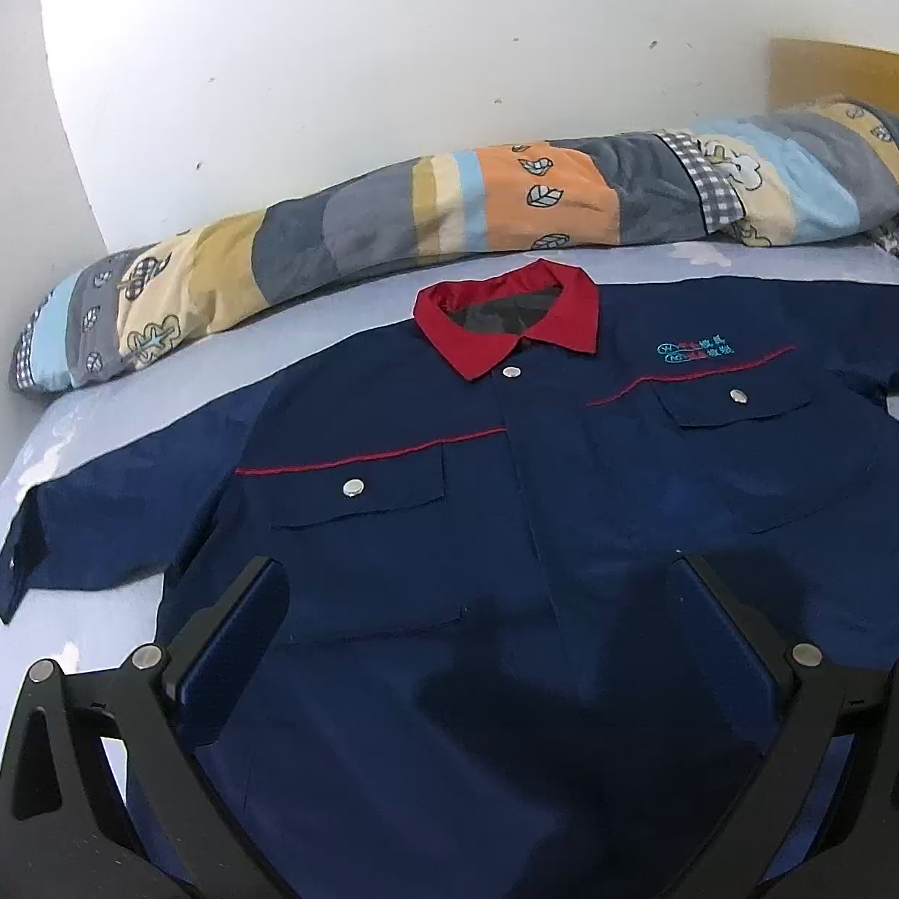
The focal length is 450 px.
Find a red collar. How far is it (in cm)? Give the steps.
Position in the image: (507, 318)
Edges: (425, 338), (599, 299)
Apparent span = sqrt((599 - 425)**2 + (338 - 299)**2) = 178 px
True span ~ 15.9 cm
Distance from the camera = focal length * true span / apparent span = 450 * 15.9 / 178 = 40.2 cm
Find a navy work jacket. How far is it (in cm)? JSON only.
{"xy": [572, 507], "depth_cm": 23.2}
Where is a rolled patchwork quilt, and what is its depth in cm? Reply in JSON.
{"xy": [427, 201], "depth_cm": 48.3}
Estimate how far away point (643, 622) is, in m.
0.175
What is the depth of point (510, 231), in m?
0.503
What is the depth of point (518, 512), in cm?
23.8
